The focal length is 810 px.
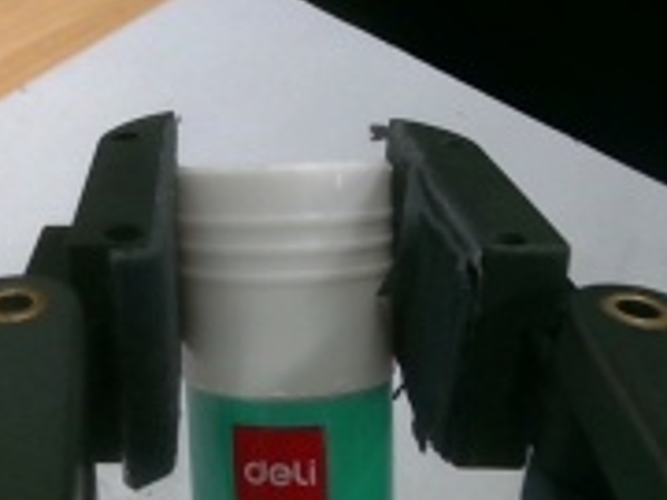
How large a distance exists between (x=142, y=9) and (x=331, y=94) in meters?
0.146

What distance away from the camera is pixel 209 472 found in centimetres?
9.6

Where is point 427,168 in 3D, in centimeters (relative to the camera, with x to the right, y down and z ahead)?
(1.1, -0.9, 9.6)

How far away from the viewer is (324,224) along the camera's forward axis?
0.095m

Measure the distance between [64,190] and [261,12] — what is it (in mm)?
203

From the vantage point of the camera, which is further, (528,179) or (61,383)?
(528,179)

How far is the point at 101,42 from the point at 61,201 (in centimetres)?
12.9

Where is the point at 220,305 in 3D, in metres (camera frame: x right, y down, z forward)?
(-0.013, 0.006, 0.093)

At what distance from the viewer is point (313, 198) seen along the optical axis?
94mm

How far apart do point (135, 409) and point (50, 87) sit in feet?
1.186

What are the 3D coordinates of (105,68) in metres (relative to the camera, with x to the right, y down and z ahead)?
(-0.124, -0.099, 0.426)

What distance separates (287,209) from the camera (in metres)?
0.093

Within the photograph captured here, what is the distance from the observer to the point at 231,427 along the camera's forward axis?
94 millimetres

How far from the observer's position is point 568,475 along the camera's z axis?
0.260 feet

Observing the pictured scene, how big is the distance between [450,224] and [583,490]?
1.13 inches

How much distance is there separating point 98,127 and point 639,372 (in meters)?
0.359

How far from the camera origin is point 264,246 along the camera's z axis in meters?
0.092

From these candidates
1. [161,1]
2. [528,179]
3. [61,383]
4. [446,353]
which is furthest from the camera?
[161,1]

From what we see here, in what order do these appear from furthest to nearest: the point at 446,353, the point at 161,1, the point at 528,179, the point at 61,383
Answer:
the point at 161,1 > the point at 528,179 > the point at 446,353 > the point at 61,383

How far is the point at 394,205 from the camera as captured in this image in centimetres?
10.3

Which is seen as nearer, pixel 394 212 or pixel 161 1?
pixel 394 212

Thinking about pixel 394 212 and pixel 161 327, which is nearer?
pixel 161 327

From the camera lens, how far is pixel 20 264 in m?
0.322
